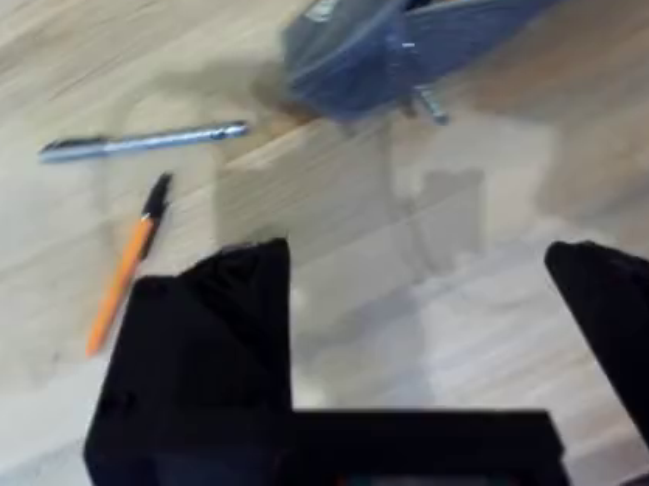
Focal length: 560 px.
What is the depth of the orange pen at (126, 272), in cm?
40.6
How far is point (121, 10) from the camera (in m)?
0.385
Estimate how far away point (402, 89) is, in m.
0.372
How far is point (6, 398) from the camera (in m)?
0.418
